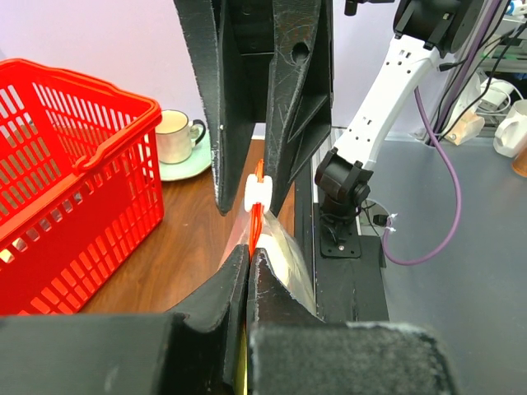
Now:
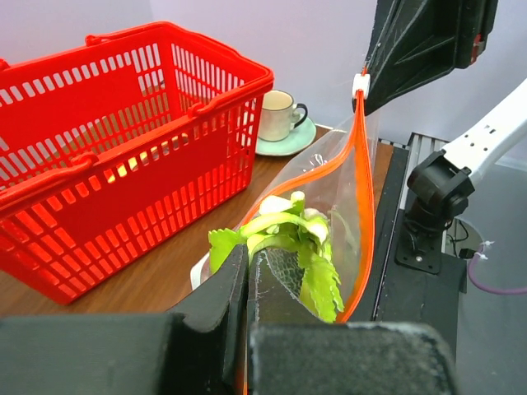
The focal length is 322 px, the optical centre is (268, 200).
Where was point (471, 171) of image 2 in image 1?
[362, 163]
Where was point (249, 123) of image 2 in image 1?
[147, 158]
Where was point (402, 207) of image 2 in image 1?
[316, 201]
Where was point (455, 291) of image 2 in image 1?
[377, 268]
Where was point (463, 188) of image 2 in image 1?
[362, 178]
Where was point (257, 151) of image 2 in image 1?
[163, 178]
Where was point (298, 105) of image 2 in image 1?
[194, 122]
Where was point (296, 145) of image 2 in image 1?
[202, 161]
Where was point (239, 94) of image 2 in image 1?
[125, 137]
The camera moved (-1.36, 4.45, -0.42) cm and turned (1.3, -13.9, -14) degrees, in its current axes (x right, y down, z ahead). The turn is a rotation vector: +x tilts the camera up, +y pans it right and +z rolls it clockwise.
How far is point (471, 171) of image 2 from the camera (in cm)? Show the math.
Same point in image 1: (362, 163)
Lens distortion: small
Corrected for the turn = (362, 163) rotated by (-1.3, 13.9, 14) degrees = (460, 203)
Shift in y = 203 - 171 = 32 px
Pixels from centre = 203 - 200 = 3 px
Depth = (focal length · move down - pixels from centre · move ahead) / shift = (322 · 4.45 - 3 · (-0.42)) / 32 = (1432.9 - (-1.26)) / 32 = 1434.16 / 32 = 44.8 cm
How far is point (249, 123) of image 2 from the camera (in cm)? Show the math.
Same point in image 1: (147, 158)
Lens distortion: small
Corrected for the turn = (147, 158) rotated by (-1.3, 13.9, 14) degrees = (242, 150)
Shift in y = 150 - 123 = 27 px
Pixels from centre = 150 - 200 = -50 px
Depth = (focal length · move down - pixels from centre · move ahead) / shift = (322 · 4.45 - (-50) · (-0.42)) / 27 = (1432.9 - 21) / 27 = 1411.9 / 27 = 52.3 cm
